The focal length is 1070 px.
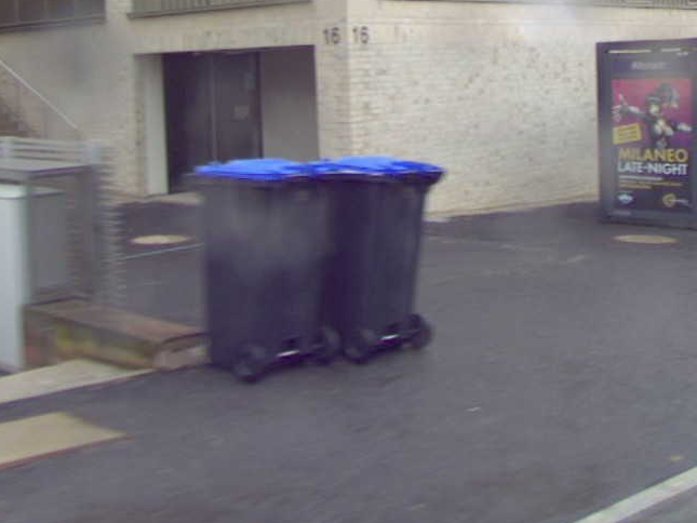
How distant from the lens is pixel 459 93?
15.2m

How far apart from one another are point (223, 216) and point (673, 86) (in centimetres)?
979

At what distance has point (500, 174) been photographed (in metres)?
16.1

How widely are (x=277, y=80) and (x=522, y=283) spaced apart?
10991 millimetres

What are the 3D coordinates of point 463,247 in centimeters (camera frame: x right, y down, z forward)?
(118, -14, 1118)

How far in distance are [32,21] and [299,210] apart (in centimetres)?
1534

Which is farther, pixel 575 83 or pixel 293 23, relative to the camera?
pixel 575 83

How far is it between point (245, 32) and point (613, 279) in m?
7.69

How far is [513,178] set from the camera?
53.6 feet

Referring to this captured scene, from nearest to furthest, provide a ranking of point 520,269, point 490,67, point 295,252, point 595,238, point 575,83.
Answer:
point 295,252, point 520,269, point 595,238, point 490,67, point 575,83

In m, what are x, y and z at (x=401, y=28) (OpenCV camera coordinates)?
(0.72, -3.01, 14.22)

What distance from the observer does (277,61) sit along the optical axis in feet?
61.5

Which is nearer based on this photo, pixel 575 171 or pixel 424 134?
pixel 424 134

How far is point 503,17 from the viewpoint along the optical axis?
15846 mm

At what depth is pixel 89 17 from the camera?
17420 millimetres

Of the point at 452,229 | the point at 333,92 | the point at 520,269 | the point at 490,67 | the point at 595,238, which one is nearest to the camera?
the point at 520,269

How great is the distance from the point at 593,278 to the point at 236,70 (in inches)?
473

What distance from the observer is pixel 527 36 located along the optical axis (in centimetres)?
1632

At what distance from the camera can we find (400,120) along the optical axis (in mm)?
14379

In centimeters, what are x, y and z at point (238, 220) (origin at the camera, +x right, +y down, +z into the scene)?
(-56, -20, 549)

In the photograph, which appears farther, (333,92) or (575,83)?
(575,83)

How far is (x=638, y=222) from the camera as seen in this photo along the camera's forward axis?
1435cm

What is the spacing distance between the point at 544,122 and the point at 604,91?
232 centimetres
